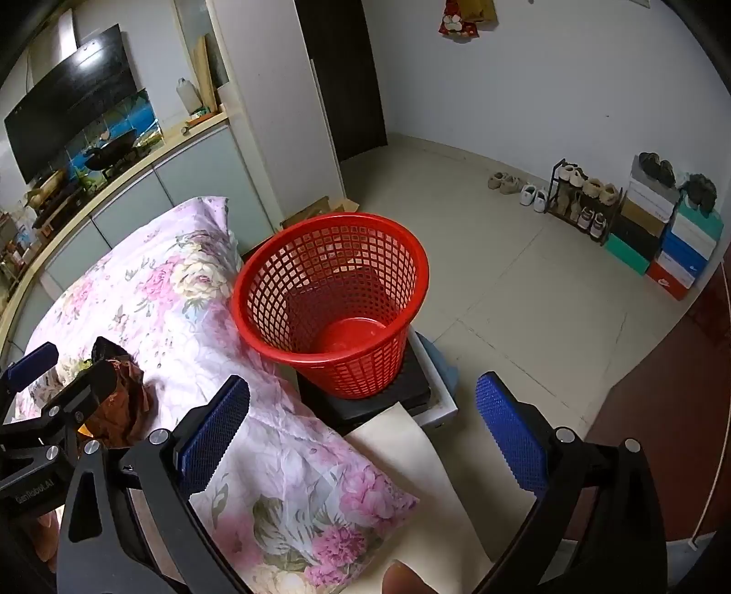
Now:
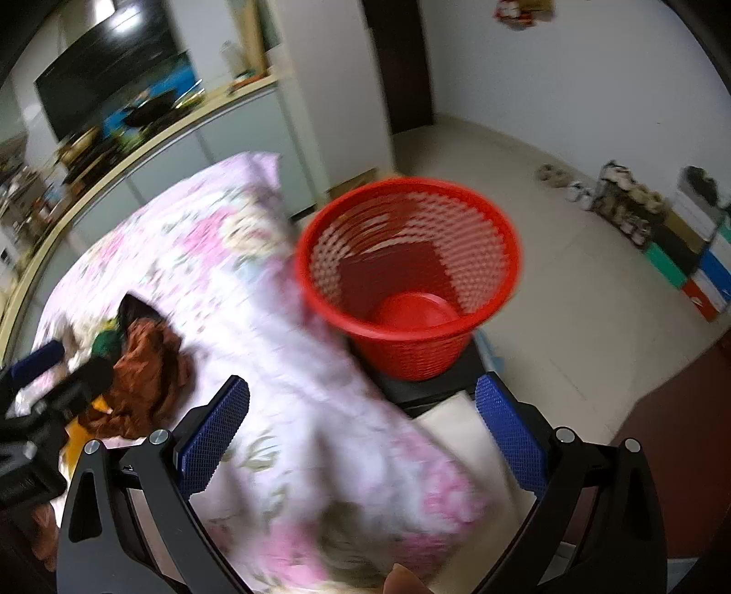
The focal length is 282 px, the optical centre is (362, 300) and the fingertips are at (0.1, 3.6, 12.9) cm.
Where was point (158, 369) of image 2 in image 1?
[126, 398]
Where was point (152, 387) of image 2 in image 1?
[123, 413]
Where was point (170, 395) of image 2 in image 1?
[138, 420]
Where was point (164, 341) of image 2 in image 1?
[129, 375]
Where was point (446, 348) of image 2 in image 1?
[377, 363]
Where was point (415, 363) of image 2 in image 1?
[355, 380]
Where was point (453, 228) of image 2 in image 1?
[375, 255]
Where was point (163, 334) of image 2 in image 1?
[129, 369]
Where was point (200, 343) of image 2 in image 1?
[158, 376]
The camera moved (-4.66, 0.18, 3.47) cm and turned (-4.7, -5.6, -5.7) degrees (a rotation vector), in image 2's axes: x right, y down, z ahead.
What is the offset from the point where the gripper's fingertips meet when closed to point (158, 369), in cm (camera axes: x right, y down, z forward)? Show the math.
Same point in image 1: (126, 398)
Lens distortion: too large to triangulate
Estimated depth ≈ 14.9 cm
Right of the camera ≈ -13.7 cm
Down from the camera ≈ 4.6 cm
From the fingertips = (right, down, depth) − fingertips = (-13.7, 4.6, 14.9) − (0.1, 3.6, 12.9) = (-13.8, 1.0, 2.0) cm
Is that point where the fingertips would close? no
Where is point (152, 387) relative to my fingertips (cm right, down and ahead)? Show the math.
Same point in image 1: (123, 413)
Lens distortion: too large to triangulate
Estimated depth ≈ 14.4 cm
Right of the camera ≈ -14.2 cm
Down from the camera ≈ 5.9 cm
From the fingertips = (right, down, depth) − fingertips = (-14.2, 5.9, 14.4) − (0.1, 3.6, 12.9) = (-14.3, 2.3, 1.5) cm
Is that point where the fingertips would close? no
